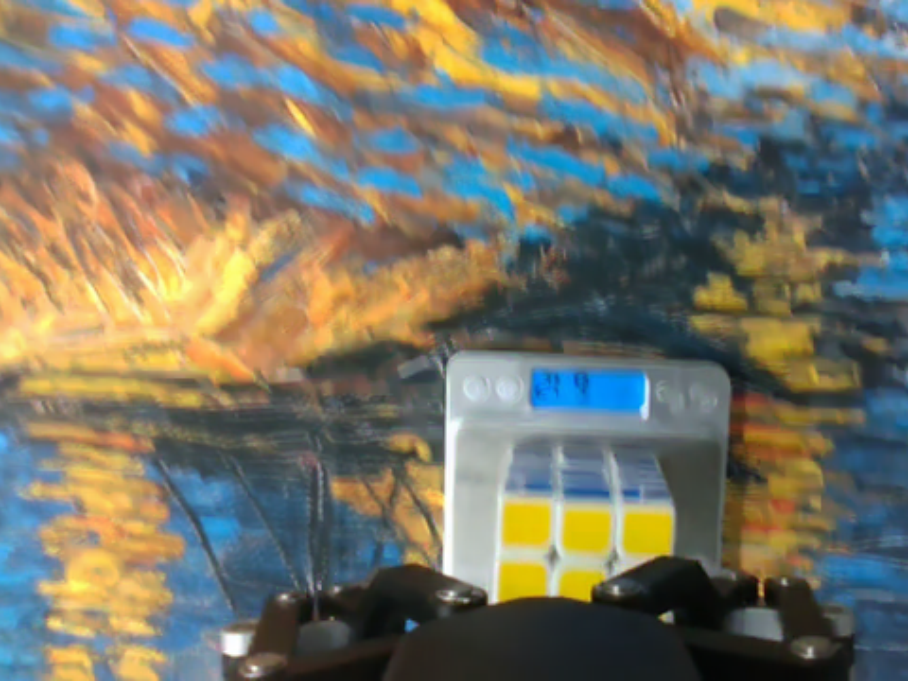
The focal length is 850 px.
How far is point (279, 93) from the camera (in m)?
0.312
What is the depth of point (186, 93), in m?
0.313
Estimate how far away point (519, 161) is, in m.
0.315
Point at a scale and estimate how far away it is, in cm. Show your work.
Position in the image: (589, 436)
Edge pixels: (445, 475), (723, 481)
Size in the image = √((723 - 445)² + (481 - 475)²) = 278 px
Real size ≈ 10.4 cm
Distance = focal length × real size / size in the image = 850 × 10.4 / 278 = 31.8 cm
